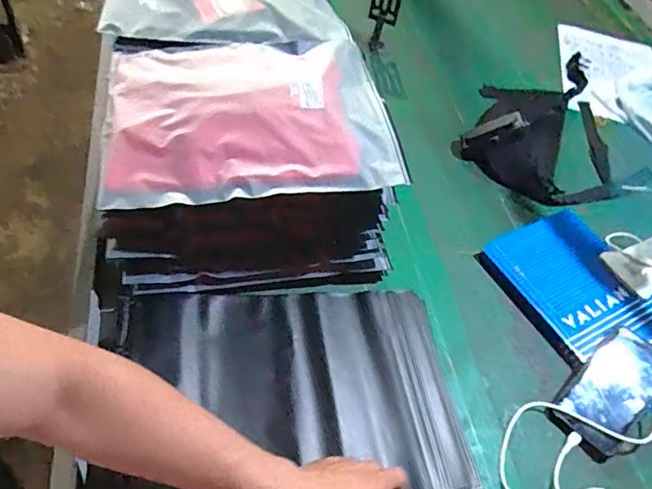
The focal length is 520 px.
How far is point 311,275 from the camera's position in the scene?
0.694 meters

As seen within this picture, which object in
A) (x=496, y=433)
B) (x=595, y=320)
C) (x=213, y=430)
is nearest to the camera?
(x=213, y=430)

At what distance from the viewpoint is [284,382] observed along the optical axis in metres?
0.632

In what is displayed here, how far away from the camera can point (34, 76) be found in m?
2.302

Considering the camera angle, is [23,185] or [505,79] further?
[23,185]

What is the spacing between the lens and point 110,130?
0.588m

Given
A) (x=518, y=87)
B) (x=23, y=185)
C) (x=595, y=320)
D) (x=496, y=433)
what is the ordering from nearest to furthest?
(x=496, y=433), (x=595, y=320), (x=518, y=87), (x=23, y=185)

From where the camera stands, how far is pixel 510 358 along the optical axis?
70.7 centimetres

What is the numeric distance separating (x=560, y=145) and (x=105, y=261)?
775 millimetres

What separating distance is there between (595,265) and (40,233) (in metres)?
1.686

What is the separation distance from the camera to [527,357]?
2.340 feet

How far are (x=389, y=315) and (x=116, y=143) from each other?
1.332 feet

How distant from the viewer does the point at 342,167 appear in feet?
1.920

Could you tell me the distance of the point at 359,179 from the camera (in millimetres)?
575

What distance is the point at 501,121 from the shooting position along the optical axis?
0.891m

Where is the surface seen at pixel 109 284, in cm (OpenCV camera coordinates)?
(-26.8, 5.0, 61.7)

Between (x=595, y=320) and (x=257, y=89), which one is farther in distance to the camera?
(x=595, y=320)

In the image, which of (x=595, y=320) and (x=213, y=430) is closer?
(x=213, y=430)

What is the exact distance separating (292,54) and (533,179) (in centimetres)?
45.5

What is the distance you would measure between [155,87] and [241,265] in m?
0.242

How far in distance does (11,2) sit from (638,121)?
7.848 ft

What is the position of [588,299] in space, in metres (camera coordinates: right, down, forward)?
(0.357, 0.077, 0.752)

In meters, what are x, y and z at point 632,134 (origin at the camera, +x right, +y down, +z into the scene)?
(0.563, -0.203, 1.035)
